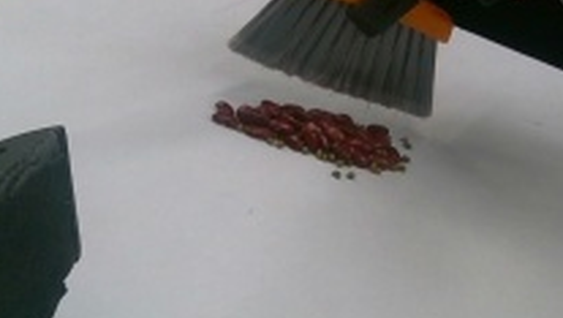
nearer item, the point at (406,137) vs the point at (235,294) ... the point at (235,294)
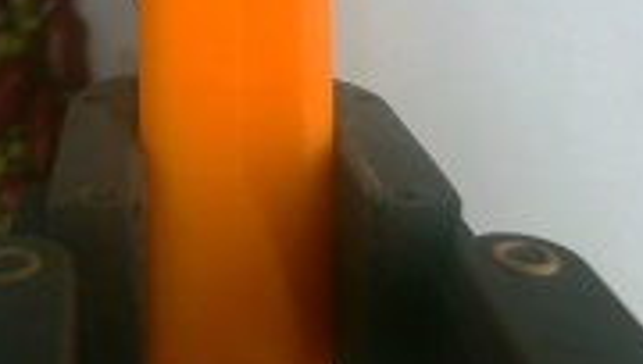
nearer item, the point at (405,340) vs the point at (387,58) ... the point at (405,340)
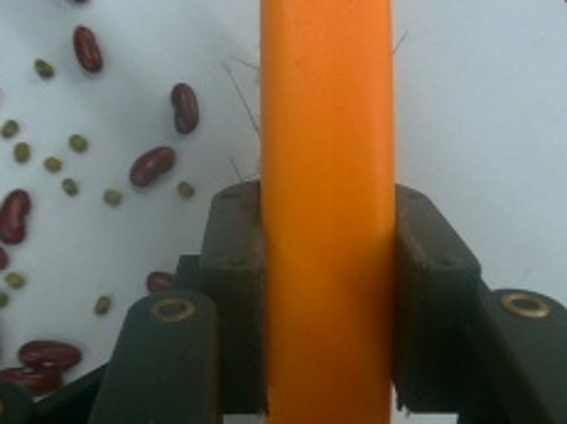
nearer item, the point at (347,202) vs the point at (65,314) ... the point at (347,202)
